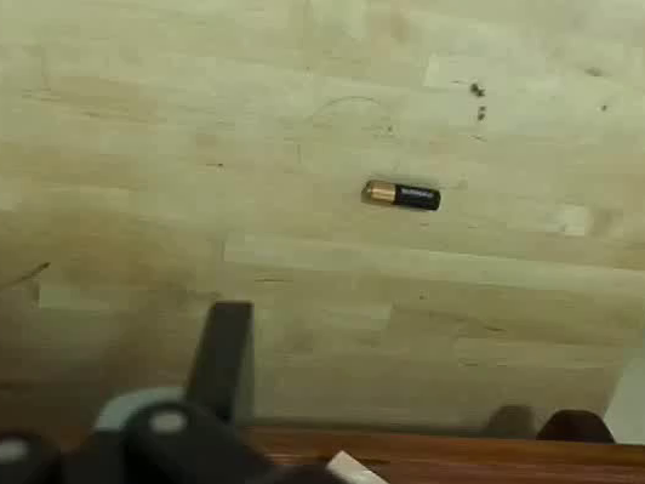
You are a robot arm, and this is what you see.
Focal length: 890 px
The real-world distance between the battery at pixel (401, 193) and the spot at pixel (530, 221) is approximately 10 centimeters.
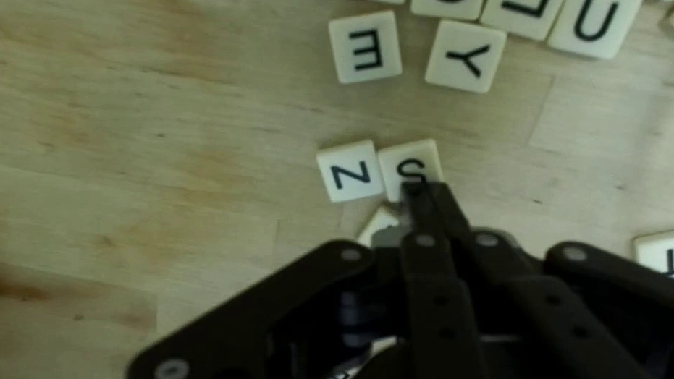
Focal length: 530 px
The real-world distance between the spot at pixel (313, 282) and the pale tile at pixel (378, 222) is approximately 7 centimeters.
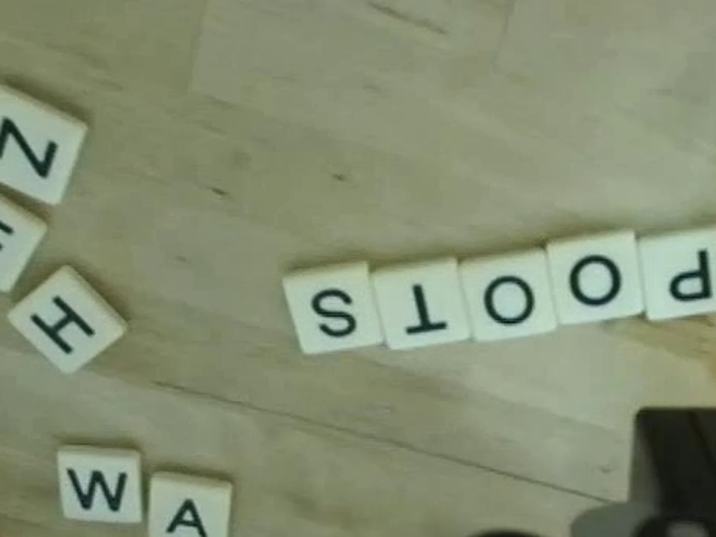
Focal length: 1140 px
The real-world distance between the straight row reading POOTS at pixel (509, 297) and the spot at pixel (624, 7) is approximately 6 centimeters.
